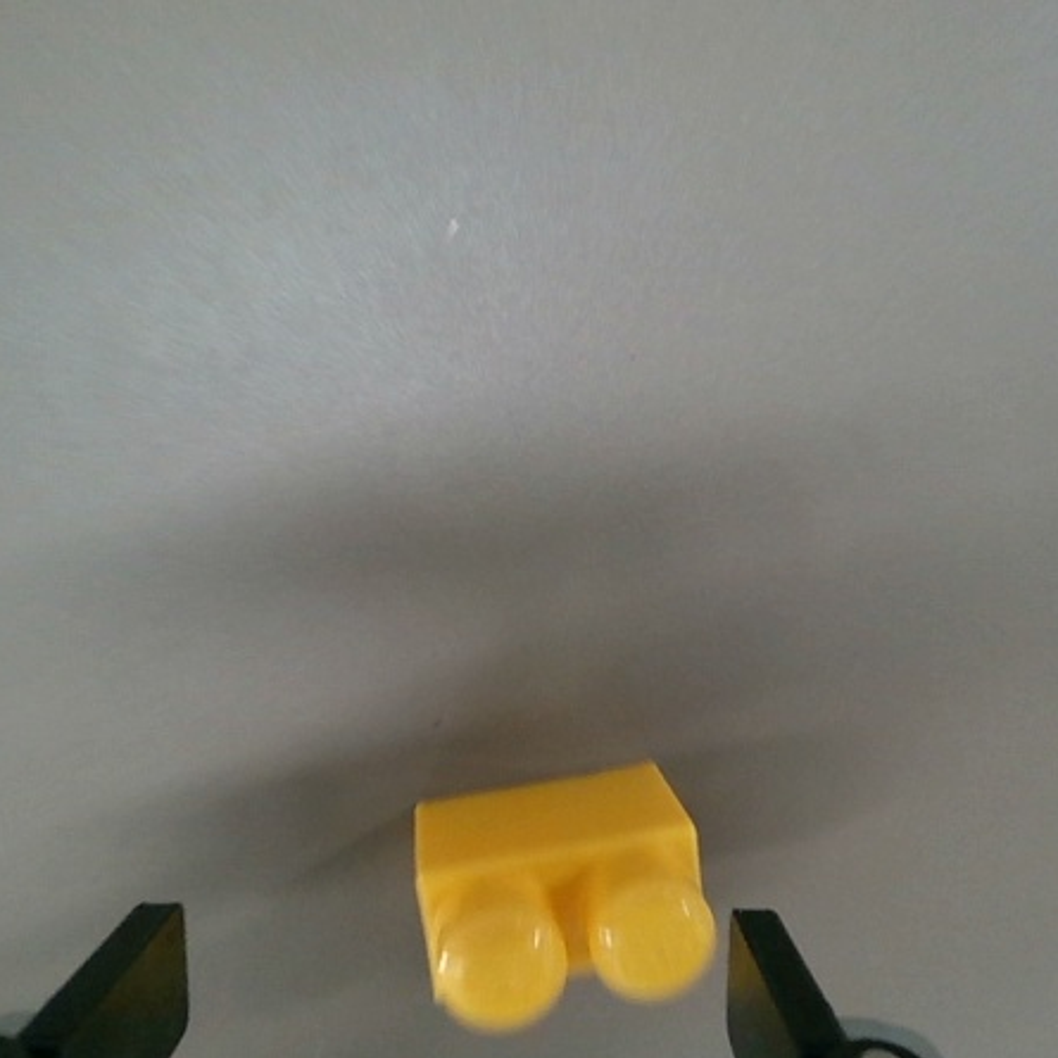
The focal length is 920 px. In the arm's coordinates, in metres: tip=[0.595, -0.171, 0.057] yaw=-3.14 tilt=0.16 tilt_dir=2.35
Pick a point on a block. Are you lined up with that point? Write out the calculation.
Block: pixel (550, 880)
Going straight down, the gripper lands at: (447, 774)
Error right in the image ~ 0.020 m
Error up in the image ~ -0.010 m
Image right, in the arm's axes = (cos(yaw), sin(yaw)) = (cos(-3.14), sin(-3.14)) = (-1.000, -0.002)
Image up, in the arm's axes = (-sin(yaw), cos(yaw)) = (0.002, -1.000)
Move = error right * image right + error up * image up = 0.020 * (-1.000, -0.002) + (-0.010) * (0.002, -1.000) = (-0.020, 0.010) m
New position = tip + move = (0.595, -0.171) + (-0.020, 0.010) = (0.575, -0.161) m
Length of the move = sqrt((-0.020)**2 + 0.010**2) = 0.022 m
Lined up (within 0.02 m)? 0.022 >= 0.02, so no
